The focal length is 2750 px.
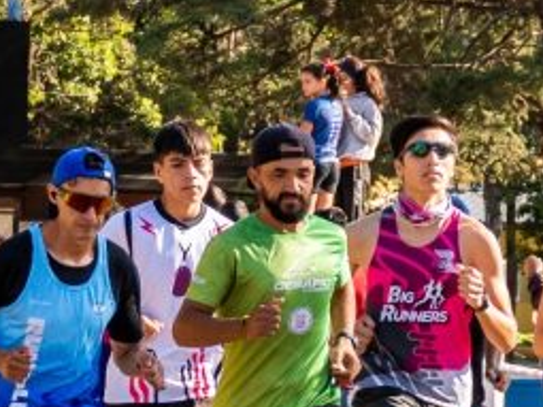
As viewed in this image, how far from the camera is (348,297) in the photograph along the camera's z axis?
9.70 metres

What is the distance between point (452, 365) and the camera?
10491 millimetres

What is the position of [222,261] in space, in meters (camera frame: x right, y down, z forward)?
(-0.17, 0.20, 9.50)

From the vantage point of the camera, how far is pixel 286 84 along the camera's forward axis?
3665 cm

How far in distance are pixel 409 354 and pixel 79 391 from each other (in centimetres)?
191

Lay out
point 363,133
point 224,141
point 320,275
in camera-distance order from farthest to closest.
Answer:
point 224,141 → point 363,133 → point 320,275

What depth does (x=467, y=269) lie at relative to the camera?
1027 cm

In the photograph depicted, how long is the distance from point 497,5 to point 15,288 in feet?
84.0

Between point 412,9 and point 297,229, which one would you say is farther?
point 412,9

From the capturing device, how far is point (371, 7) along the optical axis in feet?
111

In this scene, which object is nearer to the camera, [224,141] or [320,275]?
[320,275]

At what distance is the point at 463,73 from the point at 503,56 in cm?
95

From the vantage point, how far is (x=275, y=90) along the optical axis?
36.7 meters

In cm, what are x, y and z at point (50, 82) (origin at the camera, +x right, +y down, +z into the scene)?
(-387, -212, 4829)

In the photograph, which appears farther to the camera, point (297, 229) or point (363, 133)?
point (363, 133)

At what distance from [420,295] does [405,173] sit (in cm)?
47

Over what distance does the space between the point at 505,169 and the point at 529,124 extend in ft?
2.66

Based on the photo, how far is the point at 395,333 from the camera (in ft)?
34.2

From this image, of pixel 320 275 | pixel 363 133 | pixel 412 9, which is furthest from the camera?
pixel 412 9

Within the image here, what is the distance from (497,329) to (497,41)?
23.7 metres

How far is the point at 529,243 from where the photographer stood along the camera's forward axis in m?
65.0

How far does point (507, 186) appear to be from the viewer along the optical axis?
178 ft

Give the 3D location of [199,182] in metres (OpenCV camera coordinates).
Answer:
(-0.29, -0.09, 11.13)
